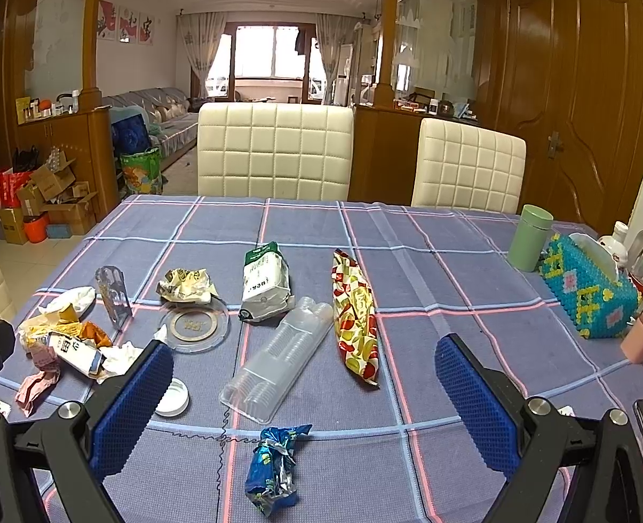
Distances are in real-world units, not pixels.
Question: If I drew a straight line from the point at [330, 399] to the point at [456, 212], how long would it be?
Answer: 59.9 cm

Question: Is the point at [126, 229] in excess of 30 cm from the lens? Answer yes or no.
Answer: yes

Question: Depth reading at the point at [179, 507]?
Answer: 18.0 cm

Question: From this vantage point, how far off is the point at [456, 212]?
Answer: 74.0 cm

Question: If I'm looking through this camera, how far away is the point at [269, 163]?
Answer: 79.0 cm

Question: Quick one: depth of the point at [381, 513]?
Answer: 19.8 cm

